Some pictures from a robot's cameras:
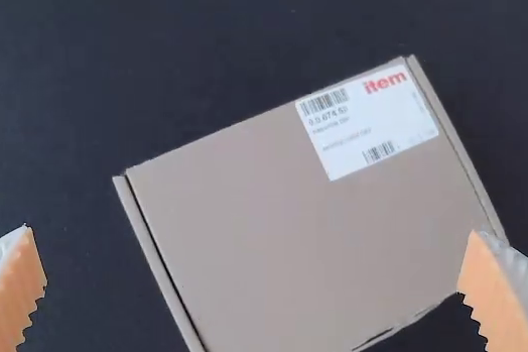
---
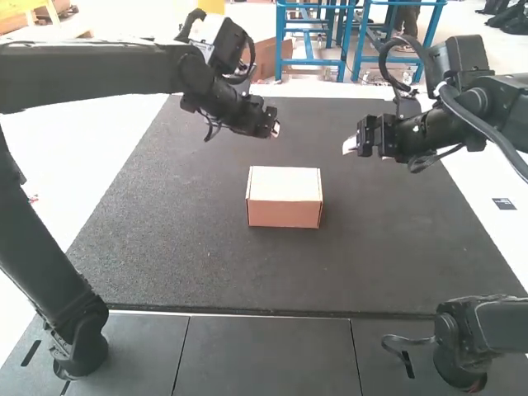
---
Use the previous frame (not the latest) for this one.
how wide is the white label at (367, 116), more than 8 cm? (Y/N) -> N
